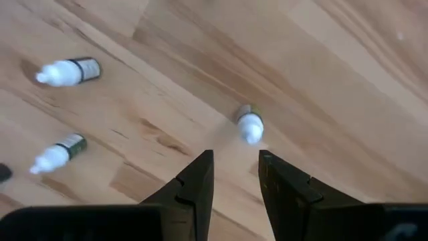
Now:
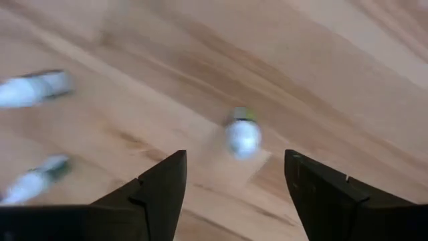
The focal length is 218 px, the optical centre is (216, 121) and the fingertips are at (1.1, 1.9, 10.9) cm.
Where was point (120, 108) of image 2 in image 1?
[142, 96]
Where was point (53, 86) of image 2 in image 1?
[85, 71]
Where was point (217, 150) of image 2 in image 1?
[223, 141]
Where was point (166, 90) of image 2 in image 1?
[185, 85]
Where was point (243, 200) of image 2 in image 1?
[241, 188]
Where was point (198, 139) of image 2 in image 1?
[207, 129]
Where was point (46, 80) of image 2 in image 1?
[81, 65]
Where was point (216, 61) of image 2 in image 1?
[230, 62]
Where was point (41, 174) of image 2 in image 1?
[62, 150]
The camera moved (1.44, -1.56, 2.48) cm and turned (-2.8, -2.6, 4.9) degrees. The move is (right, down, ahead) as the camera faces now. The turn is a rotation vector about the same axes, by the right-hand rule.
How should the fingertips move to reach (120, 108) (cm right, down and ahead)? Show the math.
Match in image 1: (142, 96)
Lens distortion: small
Without the rotation = (142, 96) rotated by (2.8, 2.6, -4.9) degrees = (150, 92)
Parallax in x = 150 − 120 = 30 px
Pixels from centre = 150 − 216 = -66 px
Depth = (focal length × move right − pixels from centre × move ahead) / parallax = (218 × 1.44 − (-66) × 2.48) / 30 = (313.92 − (-163.68)) / 30 = 477.6 / 30 = 15.9 cm
Right of the camera = (x − centre x) × depth / focal length = (120 − 216) × 15.9 / 218 = -7.0 cm
Down from the camera = (y − centre y) × depth / focal length = (108 − 121) × 15.9 / 218 = -0.9 cm
From the fingertips = (right, down, depth) − fingertips = (-7.0, -0.9, 15.9) − (1.1, 1.9, 10.9) = (-8.1, -2.8, 5.0) cm
If I closed now, would that point be between the fingertips? no
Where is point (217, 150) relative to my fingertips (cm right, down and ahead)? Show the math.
Match in image 1: (223, 141)
Lens distortion: small
Without the rotation = (223, 141) rotated by (2.8, 2.6, -4.9) degrees = (234, 129)
Parallax in y = 129 − 150 = -21 px
Pixels from centre = 129 − 121 = 8 px
Depth = (focal length × move down − pixels from centre × move ahead) / parallax = (218 × (-1.56) − 8 × 2.48) / (-21) = (-340.08 − 19.84) / (-21) = -359.92 / (-21) = 17.1 cm
Right of the camera = (x − centre x) × depth / focal length = (217 − 216) × 17.1 / 218 = 0.1 cm
Down from the camera = (y − centre y) × depth / focal length = (150 − 121) × 17.1 / 218 = 2.3 cm
From the fingertips = (right, down, depth) − fingertips = (0.1, 2.3, 17.1) − (1.1, 1.9, 10.9) = (-1.0, 0.4, 6.2) cm
If I closed now, would that point be between the fingertips? no
